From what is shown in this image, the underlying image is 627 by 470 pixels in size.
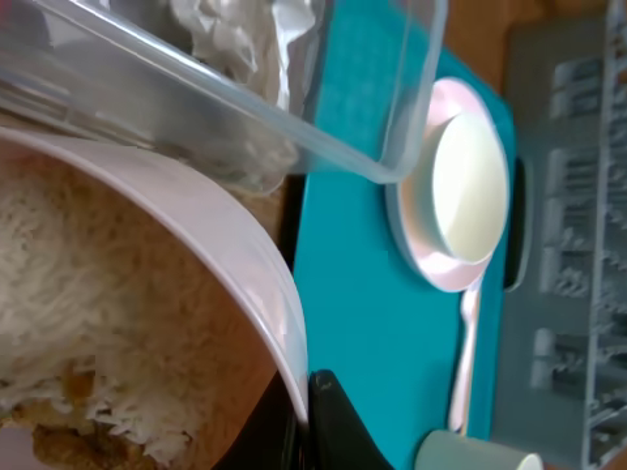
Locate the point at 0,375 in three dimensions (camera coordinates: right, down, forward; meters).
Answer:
(-0.088, 0.039, 0.116)

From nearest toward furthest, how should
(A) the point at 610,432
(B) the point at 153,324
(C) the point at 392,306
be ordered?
(B) the point at 153,324 < (C) the point at 392,306 < (A) the point at 610,432

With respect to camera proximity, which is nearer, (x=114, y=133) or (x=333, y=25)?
(x=114, y=133)

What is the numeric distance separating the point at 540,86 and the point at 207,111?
17.58 inches

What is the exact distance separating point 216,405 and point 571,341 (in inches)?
16.27

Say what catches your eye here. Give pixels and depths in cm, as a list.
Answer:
- beige grain scraps (4, 300): 11.4 cm

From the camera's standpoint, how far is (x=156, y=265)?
0.12m

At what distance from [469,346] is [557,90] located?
0.29m

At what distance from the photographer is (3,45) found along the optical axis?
0.521ft

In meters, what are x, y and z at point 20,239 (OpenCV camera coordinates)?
(-0.081, 0.001, 0.114)

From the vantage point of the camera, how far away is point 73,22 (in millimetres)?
102

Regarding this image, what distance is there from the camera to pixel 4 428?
4.72 inches

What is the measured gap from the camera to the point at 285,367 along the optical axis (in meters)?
0.07

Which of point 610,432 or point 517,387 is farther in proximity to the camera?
point 610,432

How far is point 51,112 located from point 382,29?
25.6cm

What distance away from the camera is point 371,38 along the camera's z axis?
1.076 ft

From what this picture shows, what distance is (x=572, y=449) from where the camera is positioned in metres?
0.40

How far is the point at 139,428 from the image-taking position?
0.12m
